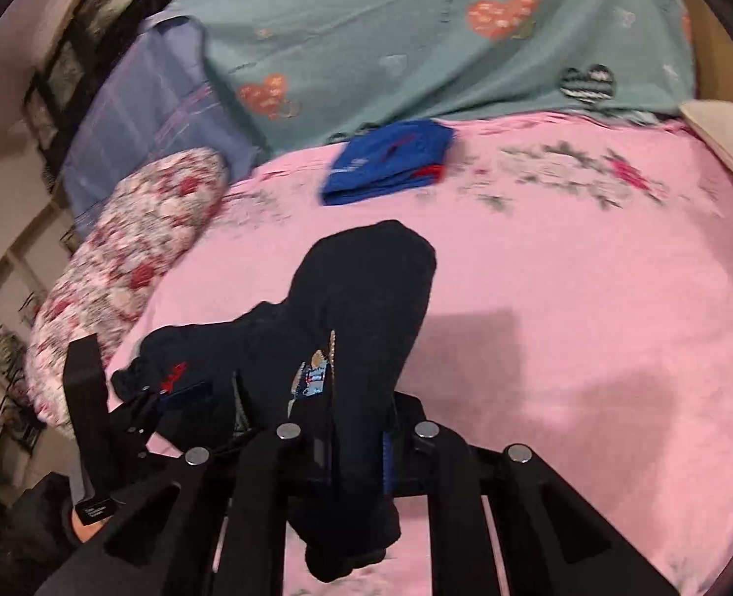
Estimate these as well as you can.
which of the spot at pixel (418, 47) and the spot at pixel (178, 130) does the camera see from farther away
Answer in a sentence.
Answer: That would be the spot at pixel (178, 130).
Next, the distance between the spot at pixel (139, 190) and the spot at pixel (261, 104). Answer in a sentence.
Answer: My estimate is 454 mm.
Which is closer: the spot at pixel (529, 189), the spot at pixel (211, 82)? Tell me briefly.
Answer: The spot at pixel (529, 189), by the look of it.
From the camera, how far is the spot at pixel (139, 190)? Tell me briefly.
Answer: Depth: 689 mm.
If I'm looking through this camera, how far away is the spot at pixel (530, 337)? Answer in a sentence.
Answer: The depth is 226 mm.
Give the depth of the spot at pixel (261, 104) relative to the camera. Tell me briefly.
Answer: About 642 mm from the camera.
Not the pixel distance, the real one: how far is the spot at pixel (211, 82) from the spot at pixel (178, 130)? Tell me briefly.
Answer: About 262 mm, straight-line.
